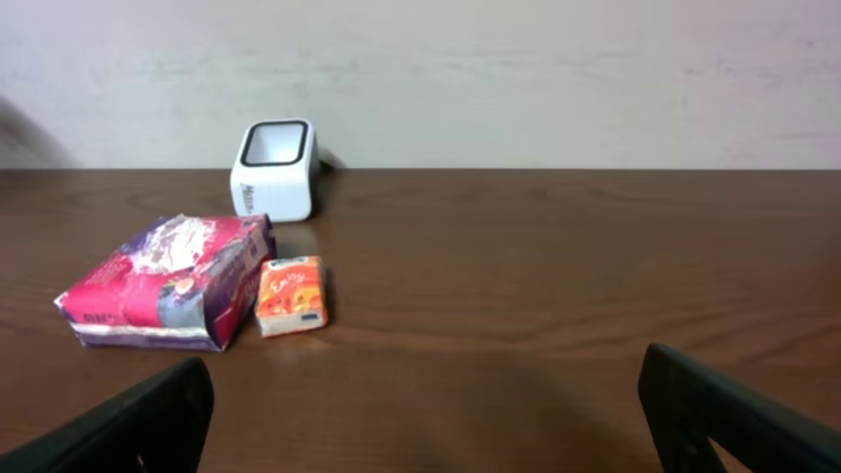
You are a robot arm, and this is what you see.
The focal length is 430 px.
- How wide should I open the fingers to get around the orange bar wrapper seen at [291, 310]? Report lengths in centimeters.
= 5.1
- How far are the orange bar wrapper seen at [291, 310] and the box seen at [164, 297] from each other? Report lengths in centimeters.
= 8.7
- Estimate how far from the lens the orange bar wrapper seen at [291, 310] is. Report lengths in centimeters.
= 32.2
